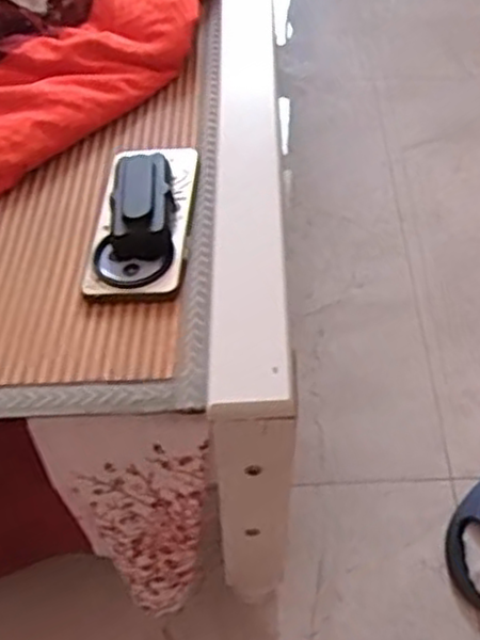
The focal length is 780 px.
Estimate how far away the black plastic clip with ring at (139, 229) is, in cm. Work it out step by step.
Endpoints: (159, 152), (124, 288)
Physical size ~ 11.8 cm
Size in the image = sqrt((159 - 124)**2 + (288 - 152)**2) = 140 px
Distance from the camera = focal length * physical size / size in the image = 780 * 11.8 / 140 = 65.7 cm
